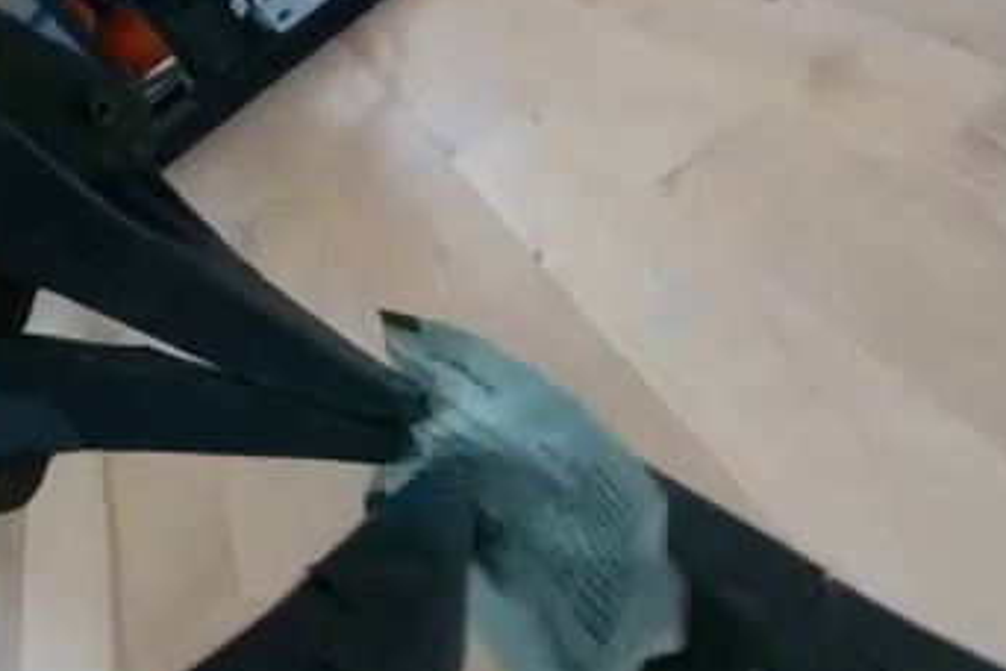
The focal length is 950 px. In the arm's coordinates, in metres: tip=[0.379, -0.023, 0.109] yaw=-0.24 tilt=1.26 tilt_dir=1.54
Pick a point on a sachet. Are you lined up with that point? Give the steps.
Sachet: pixel (545, 519)
Where the gripper would land, going straight down: (528, 491)
Gap right in the picture ≈ 0.004 m
Gap up in the picture ≈ -0.009 m
Picture right, in the arm's axes = (cos(yaw), sin(yaw)) = (cos(-0.24), sin(-0.24)) = (0.971, -0.238)
Picture up, in the arm's axes = (-sin(yaw), cos(yaw)) = (0.238, 0.971)
Move = gap right × picture right + gap up × picture up = 0.004 × (0.971, -0.238) + (-0.009) × (0.238, 0.971) = (0.002, -0.010) m
Goal = tip + move = (0.379, -0.023) + (0.002, -0.010) = (0.381, -0.033) m
Distance to move = √(0.002² + (-0.010)²) = 0.010 m
Lined up (within 0.02 m)? 0.010 < 0.02, so yes
